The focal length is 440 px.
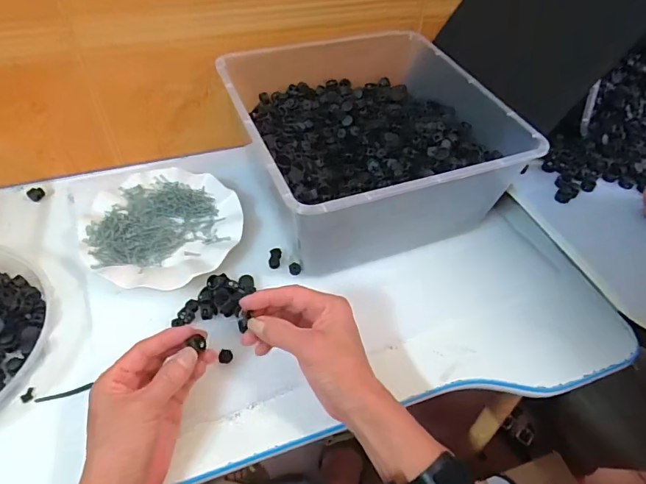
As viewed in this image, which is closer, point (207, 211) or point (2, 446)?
point (2, 446)

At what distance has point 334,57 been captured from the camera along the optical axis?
2.021 feet

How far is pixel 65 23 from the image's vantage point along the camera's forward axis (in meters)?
0.49

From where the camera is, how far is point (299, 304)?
1.270 feet

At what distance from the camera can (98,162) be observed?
620 millimetres

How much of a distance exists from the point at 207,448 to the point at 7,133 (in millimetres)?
468

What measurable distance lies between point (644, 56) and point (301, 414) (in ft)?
2.22

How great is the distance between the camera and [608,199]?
0.56 metres

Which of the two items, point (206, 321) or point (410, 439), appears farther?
point (206, 321)

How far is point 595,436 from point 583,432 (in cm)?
2.7

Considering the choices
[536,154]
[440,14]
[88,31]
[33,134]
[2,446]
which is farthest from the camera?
[440,14]

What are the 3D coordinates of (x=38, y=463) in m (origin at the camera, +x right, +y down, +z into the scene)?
(-0.244, 0.191, 0.374)

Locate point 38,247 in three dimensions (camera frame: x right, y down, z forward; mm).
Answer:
(-350, 7, 537)

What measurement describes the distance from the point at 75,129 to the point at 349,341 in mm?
465

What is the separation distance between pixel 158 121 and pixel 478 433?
0.74 meters

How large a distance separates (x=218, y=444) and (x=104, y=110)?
43.6 cm

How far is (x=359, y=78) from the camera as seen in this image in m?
0.64

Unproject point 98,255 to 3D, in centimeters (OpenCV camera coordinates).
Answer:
(-25.0, 1.5, 48.7)

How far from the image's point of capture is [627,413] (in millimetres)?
654

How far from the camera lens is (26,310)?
0.44m

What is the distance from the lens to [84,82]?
53.4cm

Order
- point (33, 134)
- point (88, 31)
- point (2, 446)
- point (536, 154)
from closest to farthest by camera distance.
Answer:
point (2, 446) → point (536, 154) → point (88, 31) → point (33, 134)

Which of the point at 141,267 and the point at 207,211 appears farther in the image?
the point at 207,211
